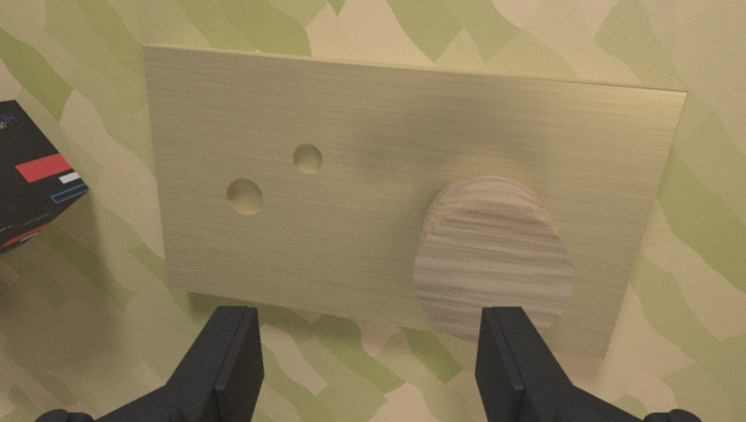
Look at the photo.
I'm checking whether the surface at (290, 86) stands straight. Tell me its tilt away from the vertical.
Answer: Approximately 90 degrees.
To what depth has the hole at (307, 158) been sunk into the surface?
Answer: Approximately 0.4 cm.
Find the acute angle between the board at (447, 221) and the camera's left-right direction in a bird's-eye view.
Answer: Approximately 4 degrees.
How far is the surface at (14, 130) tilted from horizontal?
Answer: Approximately 90 degrees.
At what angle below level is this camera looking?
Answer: Approximately 67 degrees.
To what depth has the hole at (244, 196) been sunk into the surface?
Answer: Approximately 0.4 cm.
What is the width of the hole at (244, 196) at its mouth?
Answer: Approximately 1.5 cm.
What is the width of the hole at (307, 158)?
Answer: Approximately 1.1 cm.
